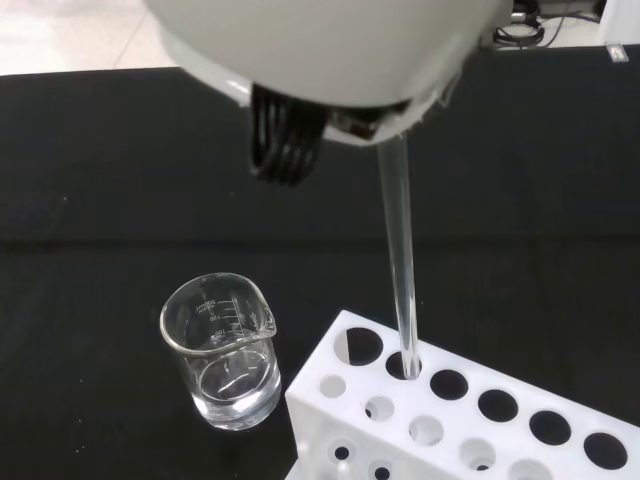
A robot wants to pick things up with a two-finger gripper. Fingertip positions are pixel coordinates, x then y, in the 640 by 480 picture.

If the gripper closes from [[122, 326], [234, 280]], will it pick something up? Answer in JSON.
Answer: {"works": false, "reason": "slips"}

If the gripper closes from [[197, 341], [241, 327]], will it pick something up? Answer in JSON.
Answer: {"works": false, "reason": "misses"}

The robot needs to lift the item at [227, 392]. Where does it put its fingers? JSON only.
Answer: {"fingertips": [[155, 362], [284, 314]]}

